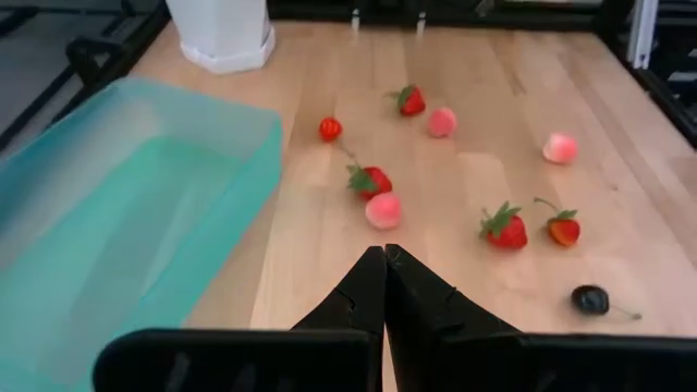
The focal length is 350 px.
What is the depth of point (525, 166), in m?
0.386
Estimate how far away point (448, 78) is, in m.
0.492
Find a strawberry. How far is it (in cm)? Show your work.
Location: (504, 233)
Edges: (480, 234), (523, 222)
Size in pixels = sqrt((523 - 480)**2 + (234 - 222)**2) = 45 px
Physical size ~ 3.9 cm
Distance from the camera = focal length * physical size / size in pixels = 350 * 3.9 / 45 = 30.3 cm
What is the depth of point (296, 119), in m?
0.427
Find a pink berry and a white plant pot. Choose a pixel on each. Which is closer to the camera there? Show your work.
Pink berry: pixel (383, 207), depth ~ 31.4 cm
White plant pot: pixel (223, 26), depth ~ 43.5 cm
Compare the depths: 31.4 < 43.5
Closer: pink berry
